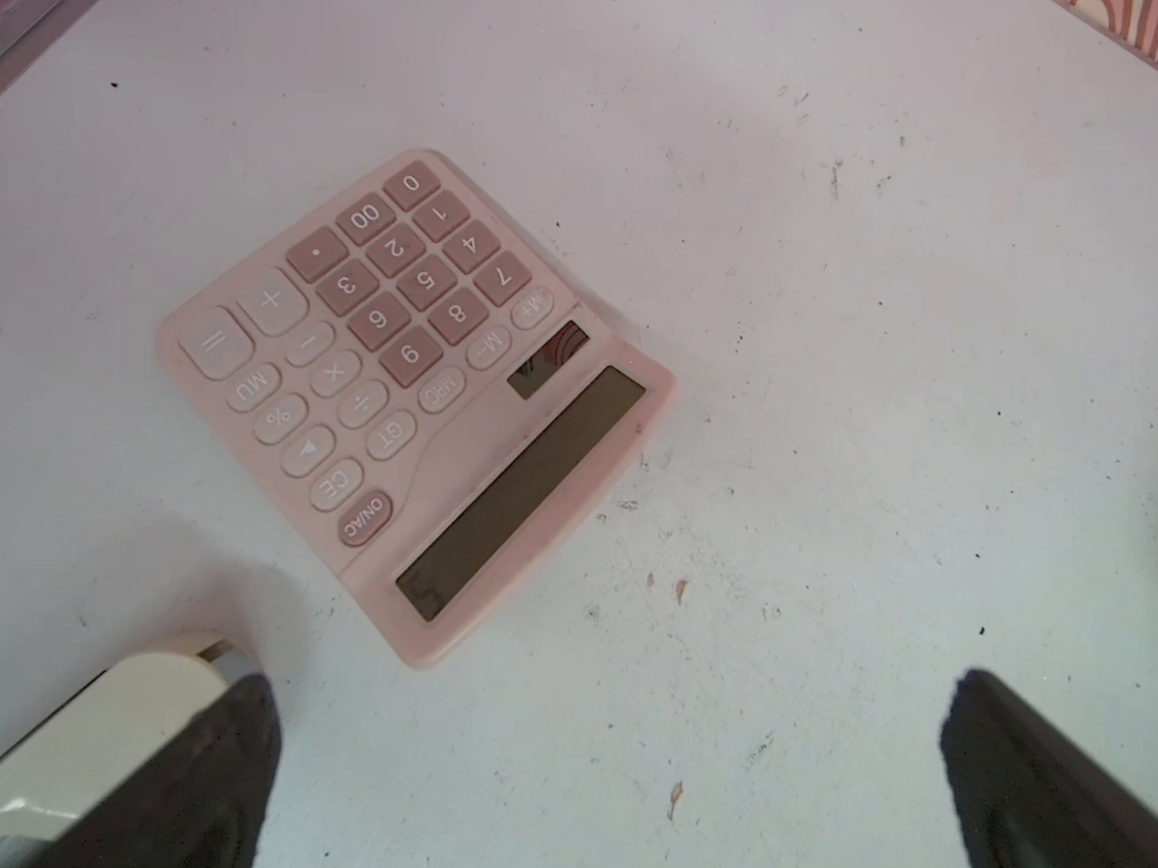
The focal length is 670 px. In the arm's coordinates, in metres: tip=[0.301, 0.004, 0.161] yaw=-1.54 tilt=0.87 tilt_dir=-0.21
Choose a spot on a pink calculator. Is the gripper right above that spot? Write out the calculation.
Pink calculator: pixel (430, 401)
Spot straight below the gripper: (480, 661)
Error right in the picture ≈ -0.025 m
Error up in the picture ≈ 0.077 m
Picture right, in the arm's axes = (cos(yaw), sin(yaw)) = (cos(-1.54), sin(-1.54)) = (0.031, -1.000)
Picture up, in the arm's axes = (-sin(yaw), cos(yaw)) = (1.000, 0.031)
Move = error right * picture right + error up * picture up = -0.025 * (0.031, -1.000) + 0.077 * (1.000, 0.031) = (0.076, 0.027) m
Goal = tip + move = (0.301, 0.004) + (0.076, 0.027) = (0.377, 0.031) m
Distance to move = sqrt(0.076^2 + 0.027^2) = 0.081 m
Lined up (within 0.02 m)? 0.081 >= 0.02, so no
